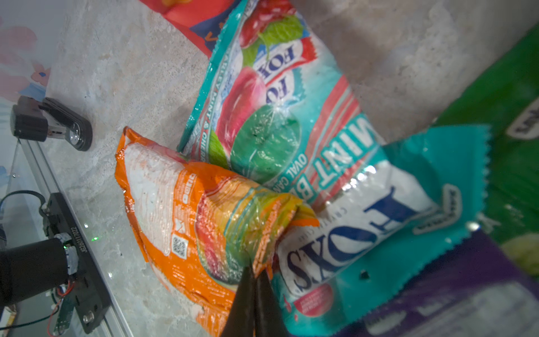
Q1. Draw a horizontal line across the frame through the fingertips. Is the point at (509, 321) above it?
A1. no

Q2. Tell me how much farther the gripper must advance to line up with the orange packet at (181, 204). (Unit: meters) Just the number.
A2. 0.024

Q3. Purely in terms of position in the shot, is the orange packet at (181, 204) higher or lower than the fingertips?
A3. higher

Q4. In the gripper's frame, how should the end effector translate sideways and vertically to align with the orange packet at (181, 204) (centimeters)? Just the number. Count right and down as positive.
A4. (-3.9, -2.4)

